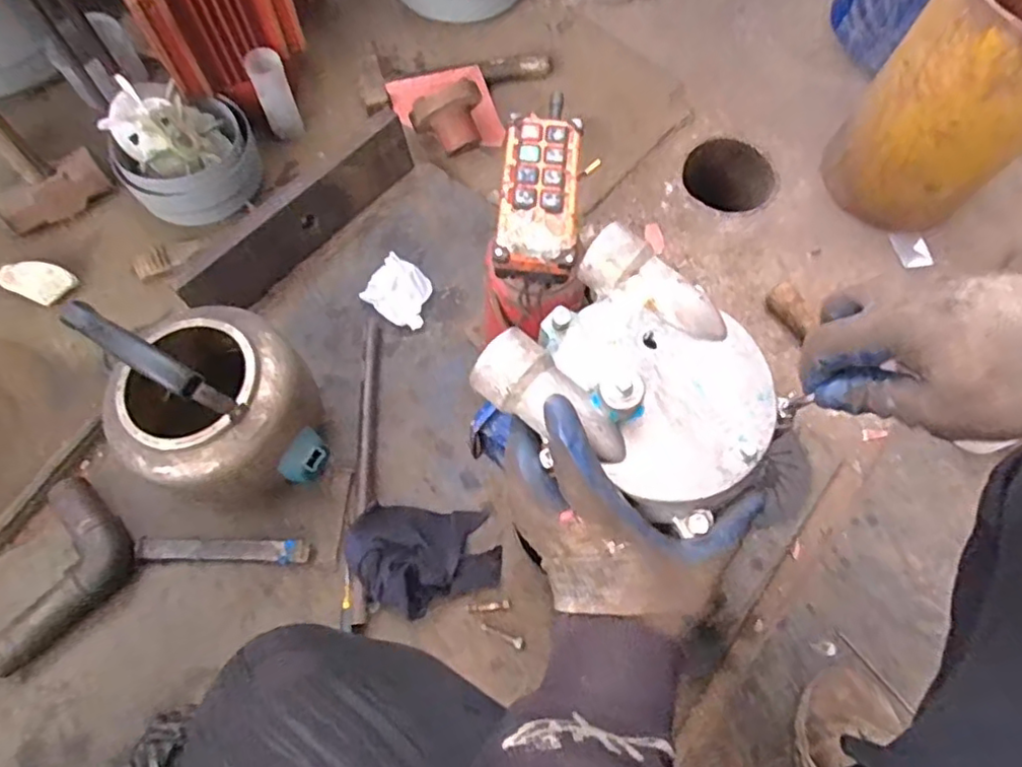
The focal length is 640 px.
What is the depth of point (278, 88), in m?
0.958
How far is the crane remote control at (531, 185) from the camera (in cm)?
61.0
